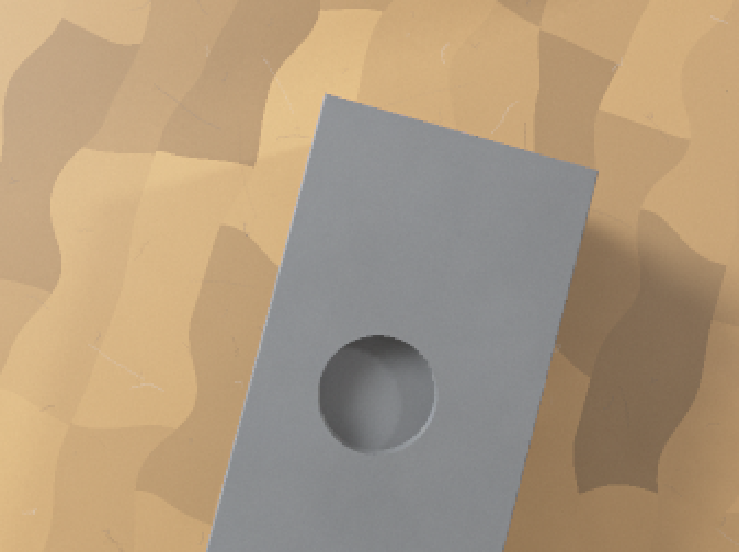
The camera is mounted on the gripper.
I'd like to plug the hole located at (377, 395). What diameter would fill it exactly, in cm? 3.3
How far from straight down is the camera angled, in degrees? 3
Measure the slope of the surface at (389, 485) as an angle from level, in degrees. 0
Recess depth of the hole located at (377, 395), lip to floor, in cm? 0.6
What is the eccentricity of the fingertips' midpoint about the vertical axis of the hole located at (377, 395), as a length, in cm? 2.6
